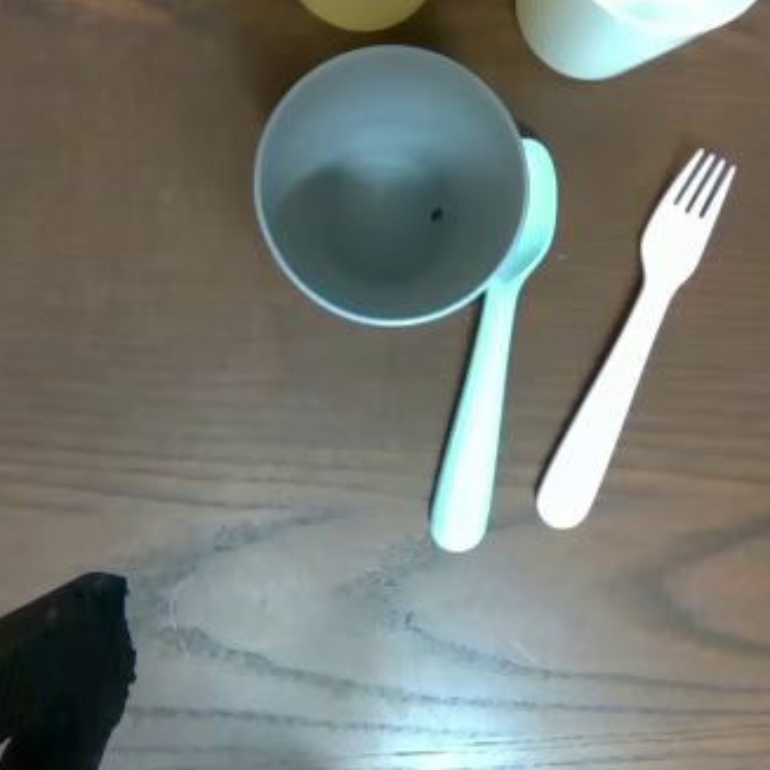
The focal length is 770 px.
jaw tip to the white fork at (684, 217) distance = 246 mm
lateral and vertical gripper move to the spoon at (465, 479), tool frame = Left: 7 mm, down: 105 mm
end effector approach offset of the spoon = 175 mm
